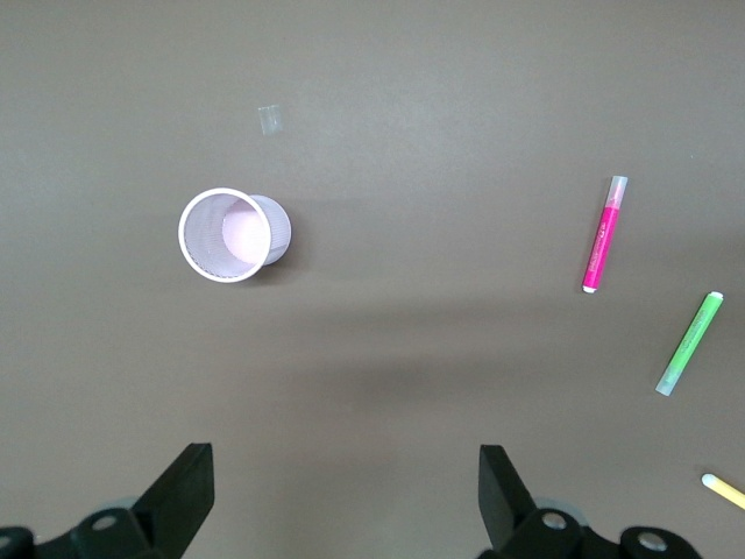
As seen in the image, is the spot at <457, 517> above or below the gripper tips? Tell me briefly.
In the image, the spot at <457, 517> is below the gripper tips.
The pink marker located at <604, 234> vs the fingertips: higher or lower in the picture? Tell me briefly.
The pink marker located at <604, 234> is higher in the picture.
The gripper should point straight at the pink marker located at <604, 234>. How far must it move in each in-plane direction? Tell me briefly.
Adjust 26.2 cm to the right and 8.8 cm up.
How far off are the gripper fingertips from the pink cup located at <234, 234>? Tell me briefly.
Around 38.0 cm, I'd say.
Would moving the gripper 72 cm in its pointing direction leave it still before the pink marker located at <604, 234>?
no
